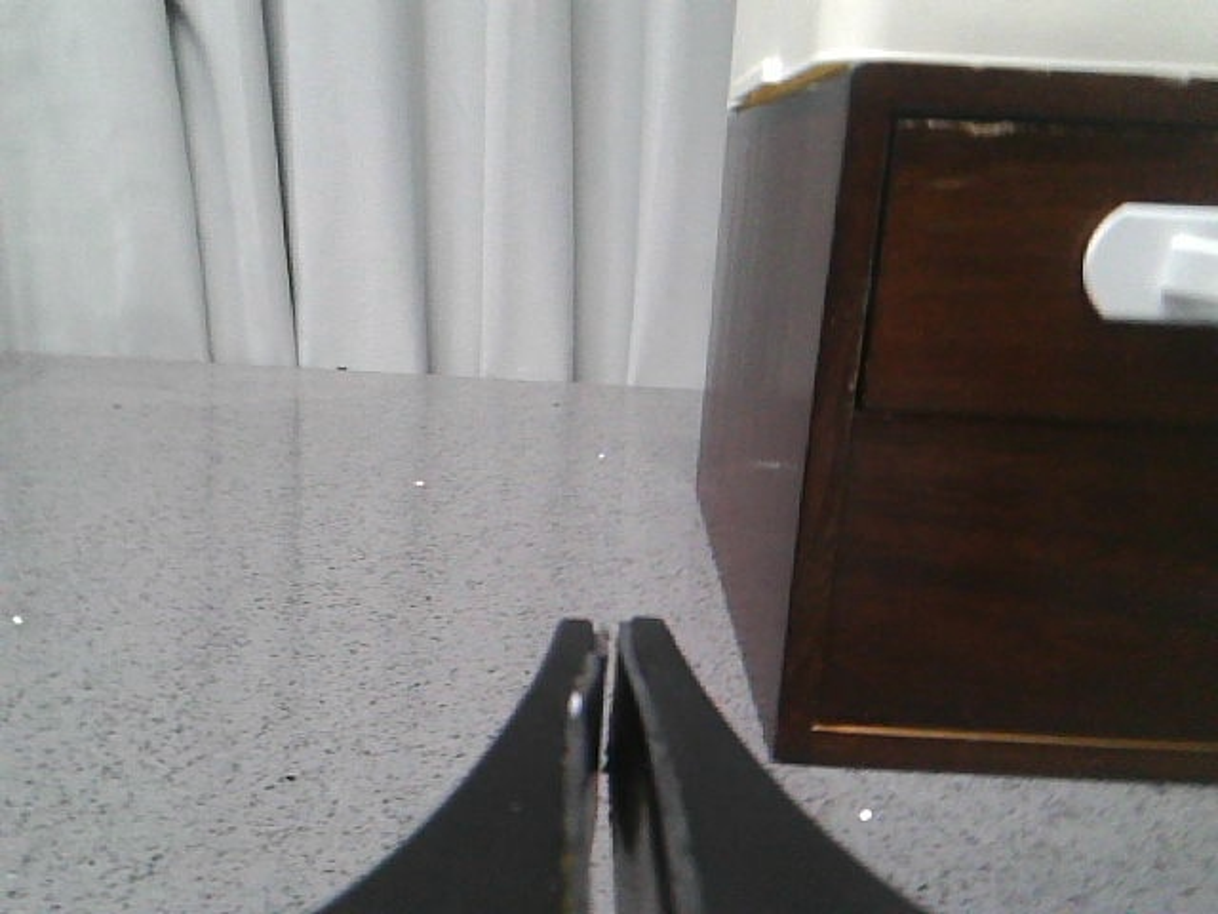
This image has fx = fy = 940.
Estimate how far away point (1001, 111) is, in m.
0.253
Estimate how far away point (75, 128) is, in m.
0.744
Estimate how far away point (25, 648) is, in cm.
34.8
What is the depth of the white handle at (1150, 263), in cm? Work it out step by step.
True span ≈ 3.1 cm
Edge pixels: (1150, 204), (1150, 320)
Span in the image = 320 - 204 = 116 px
Distance from the camera = focal length × true span / span in the image = 940 × 3.1 / 116 = 25.1 cm
